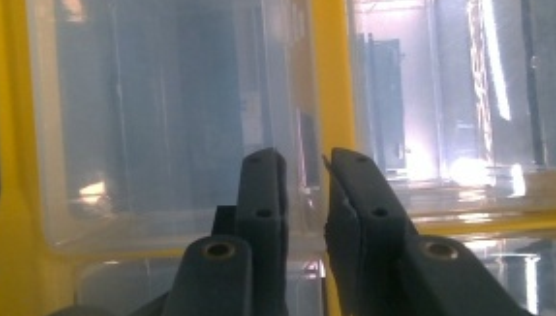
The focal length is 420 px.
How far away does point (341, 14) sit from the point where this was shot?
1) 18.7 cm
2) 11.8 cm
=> 2
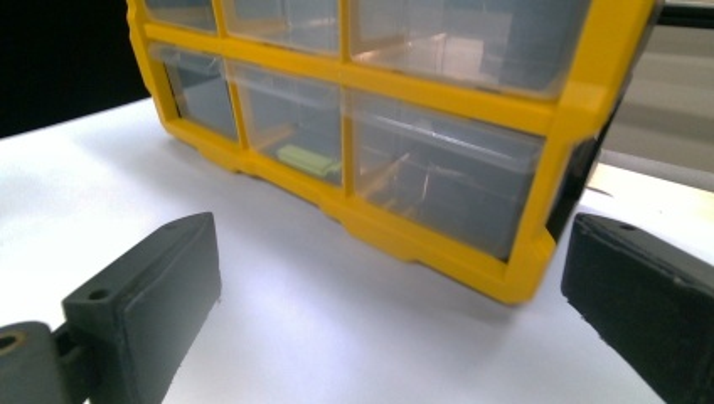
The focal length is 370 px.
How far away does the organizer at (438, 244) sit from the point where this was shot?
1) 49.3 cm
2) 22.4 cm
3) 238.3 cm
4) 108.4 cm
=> 2
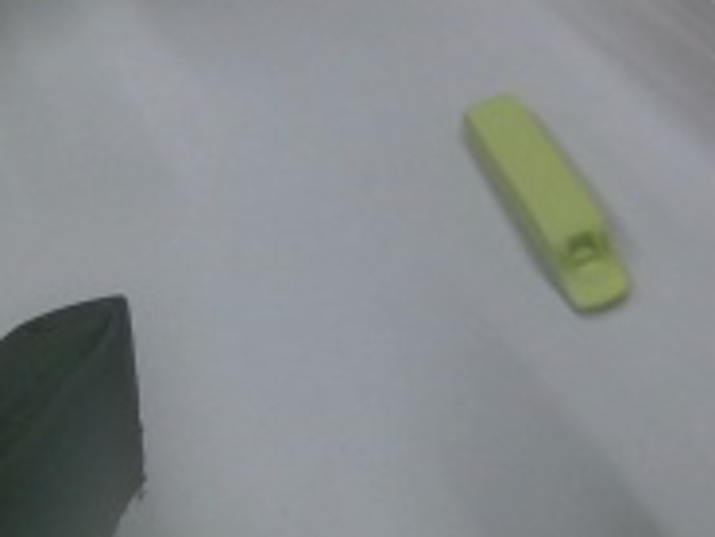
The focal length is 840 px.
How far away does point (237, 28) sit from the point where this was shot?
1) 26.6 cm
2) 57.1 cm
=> 1
